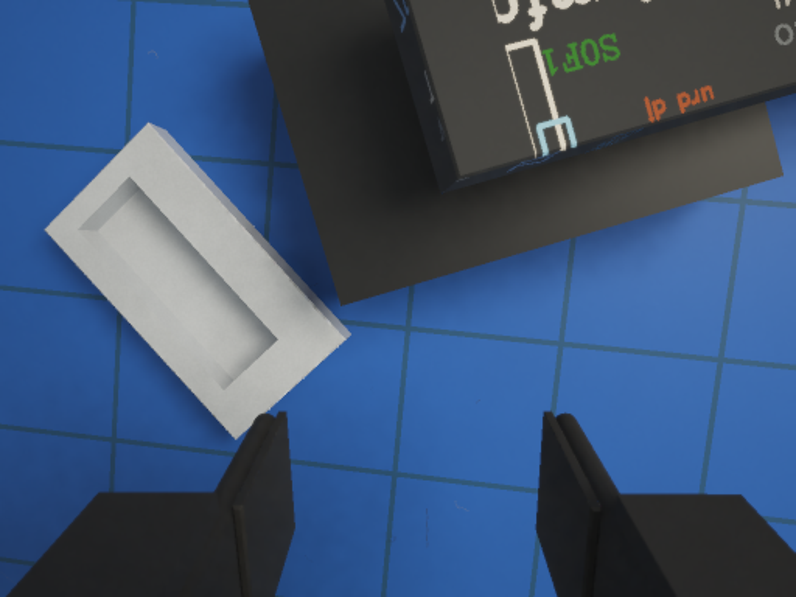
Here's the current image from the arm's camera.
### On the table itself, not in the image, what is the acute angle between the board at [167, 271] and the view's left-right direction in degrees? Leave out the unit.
48

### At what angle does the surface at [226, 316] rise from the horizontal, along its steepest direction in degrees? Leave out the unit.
0

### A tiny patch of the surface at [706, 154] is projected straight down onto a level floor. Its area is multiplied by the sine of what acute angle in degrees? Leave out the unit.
90

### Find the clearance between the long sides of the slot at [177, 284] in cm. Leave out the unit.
2.1

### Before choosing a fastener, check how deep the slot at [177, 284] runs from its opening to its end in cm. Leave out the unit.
0.9

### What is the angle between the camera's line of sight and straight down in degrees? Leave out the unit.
7

